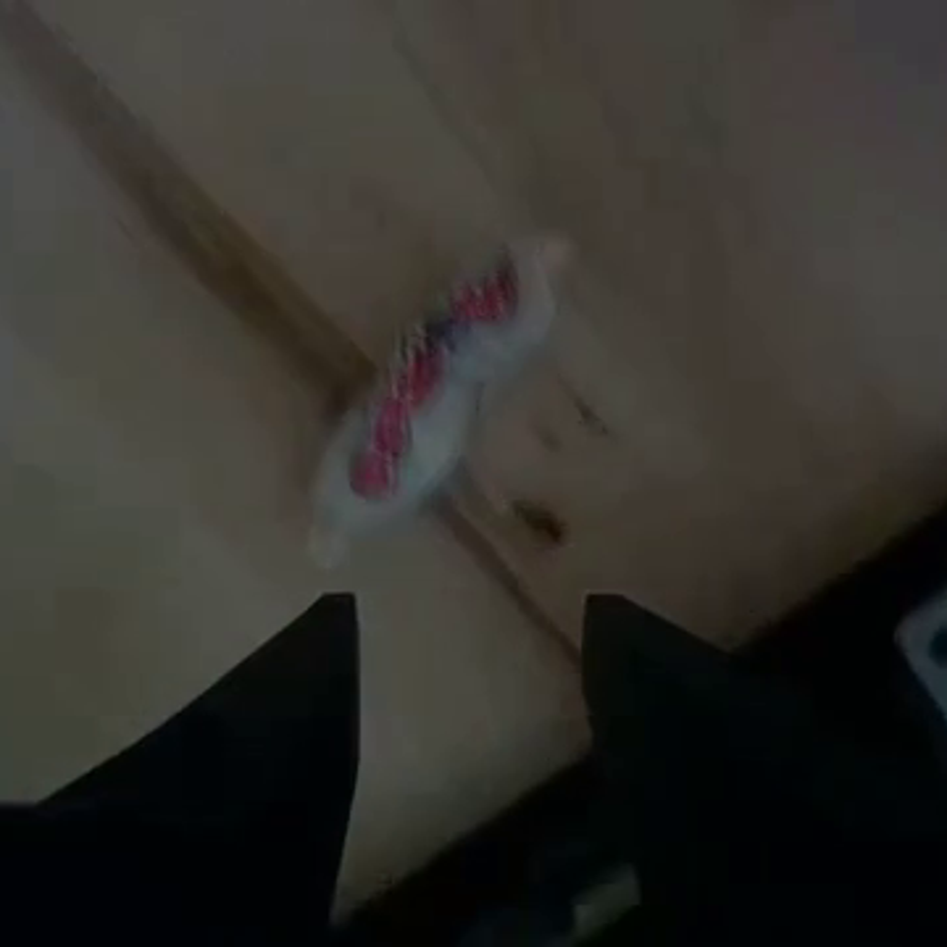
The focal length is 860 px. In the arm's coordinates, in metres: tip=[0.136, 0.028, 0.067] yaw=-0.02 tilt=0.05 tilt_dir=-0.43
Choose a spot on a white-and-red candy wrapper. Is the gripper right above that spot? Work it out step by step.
White-and-red candy wrapper: pixel (401, 437)
Where the gripper would land: (438, 458)
Error right in the image: about -0.007 m
Error up in the image: about 0.004 m
Image right, in the arm's axes = (cos(yaw), sin(yaw)) = (cos(-0.02), sin(-0.02)) = (1.000, -0.020)
Image up, in the arm's axes = (-sin(yaw), cos(yaw)) = (0.020, 1.000)
Move = error right * image right + error up * image up = -0.007 * (1.000, -0.020) + 0.004 * (0.020, 1.000) = (-0.007, 0.004) m
Goal = tip + move = (0.136, 0.028) + (-0.007, 0.004) = (0.129, 0.032) m
Length of the move = sqrt((-0.007)^2 + 0.004^2) = 0.008 m
Lined up (within 0.02 m)? 0.008 < 0.02, so yes
